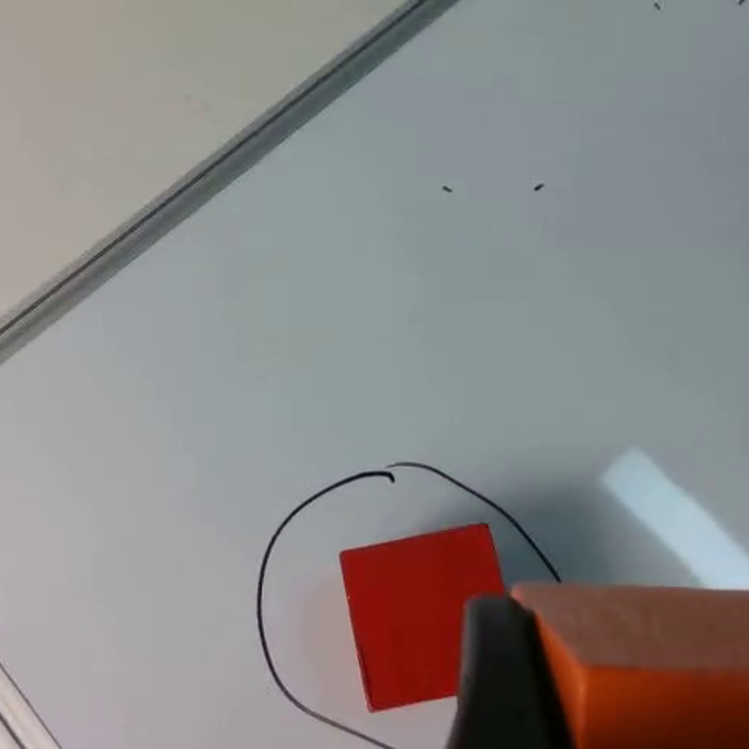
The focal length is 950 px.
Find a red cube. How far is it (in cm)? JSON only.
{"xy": [409, 585], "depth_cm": 29.8}
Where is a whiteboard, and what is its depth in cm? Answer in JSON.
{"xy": [621, 344], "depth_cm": 38.2}
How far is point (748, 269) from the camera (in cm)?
39.0
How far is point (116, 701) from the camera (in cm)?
34.8
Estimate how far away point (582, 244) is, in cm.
39.9
